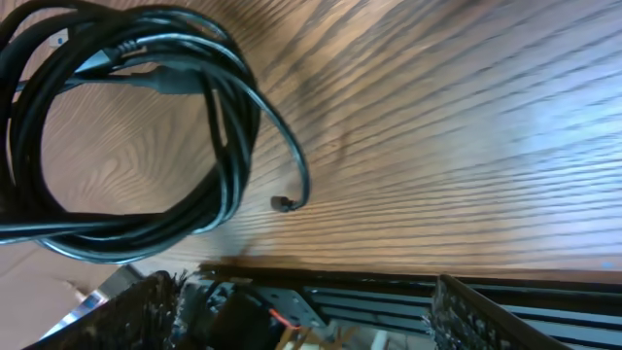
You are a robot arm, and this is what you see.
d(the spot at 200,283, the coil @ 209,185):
37.2cm
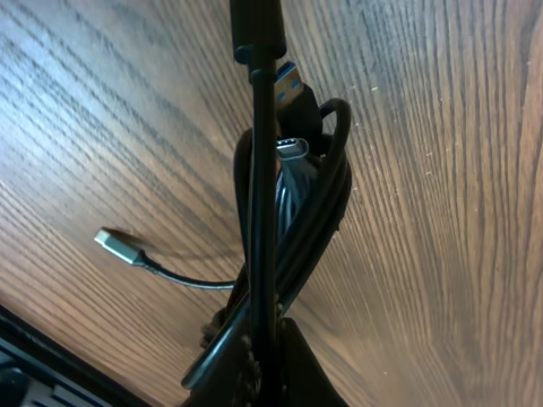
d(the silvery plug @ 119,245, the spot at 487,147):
22.5cm
